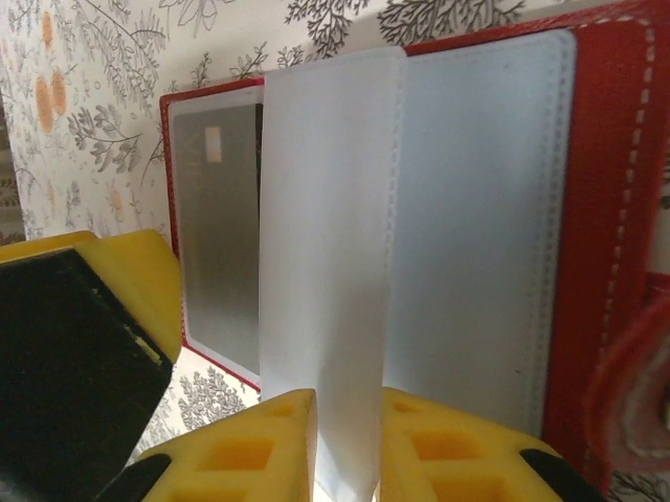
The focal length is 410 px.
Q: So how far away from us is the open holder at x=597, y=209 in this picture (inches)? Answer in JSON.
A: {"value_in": 2.6}
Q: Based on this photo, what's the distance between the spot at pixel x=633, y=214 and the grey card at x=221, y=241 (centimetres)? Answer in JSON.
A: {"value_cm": 11.9}
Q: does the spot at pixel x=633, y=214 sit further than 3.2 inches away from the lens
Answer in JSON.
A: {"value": false}
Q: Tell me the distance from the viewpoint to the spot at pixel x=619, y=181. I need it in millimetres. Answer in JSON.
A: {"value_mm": 64}
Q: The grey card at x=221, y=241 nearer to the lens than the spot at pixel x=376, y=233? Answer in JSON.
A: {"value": false}
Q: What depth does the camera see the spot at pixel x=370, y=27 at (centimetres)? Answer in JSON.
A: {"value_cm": 9.6}
